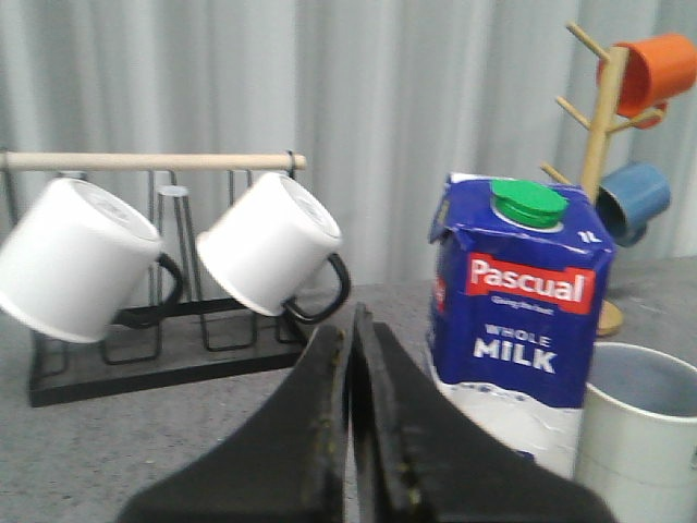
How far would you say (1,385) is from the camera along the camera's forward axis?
16.91 inches

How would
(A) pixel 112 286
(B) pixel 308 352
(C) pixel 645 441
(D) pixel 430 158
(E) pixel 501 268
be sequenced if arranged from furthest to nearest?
(D) pixel 430 158
(A) pixel 112 286
(C) pixel 645 441
(E) pixel 501 268
(B) pixel 308 352

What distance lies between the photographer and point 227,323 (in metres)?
0.54

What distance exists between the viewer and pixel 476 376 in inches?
10.53

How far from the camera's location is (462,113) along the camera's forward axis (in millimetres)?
672

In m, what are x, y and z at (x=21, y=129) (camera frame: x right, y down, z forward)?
(-0.309, -0.104, 0.510)

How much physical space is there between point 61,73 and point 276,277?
0.30m

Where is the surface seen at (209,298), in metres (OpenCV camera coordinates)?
(-0.152, 0.064, 0.587)

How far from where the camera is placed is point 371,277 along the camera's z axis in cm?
69.7

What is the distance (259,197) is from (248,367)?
0.15 metres

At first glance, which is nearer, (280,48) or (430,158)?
(280,48)

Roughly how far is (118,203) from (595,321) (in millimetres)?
333

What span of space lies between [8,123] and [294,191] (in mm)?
293

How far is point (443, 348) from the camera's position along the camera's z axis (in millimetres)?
268

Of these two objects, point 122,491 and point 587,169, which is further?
point 587,169

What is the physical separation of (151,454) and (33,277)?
5.61 inches

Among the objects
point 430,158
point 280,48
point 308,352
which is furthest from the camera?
point 430,158

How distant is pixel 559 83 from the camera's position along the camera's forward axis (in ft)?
2.30

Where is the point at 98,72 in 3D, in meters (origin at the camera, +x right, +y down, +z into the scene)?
(-0.244, -0.163, 0.529)

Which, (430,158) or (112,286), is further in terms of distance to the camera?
(430,158)

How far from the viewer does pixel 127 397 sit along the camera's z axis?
428 mm

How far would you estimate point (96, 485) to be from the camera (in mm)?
337

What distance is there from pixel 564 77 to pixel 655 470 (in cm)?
54.9
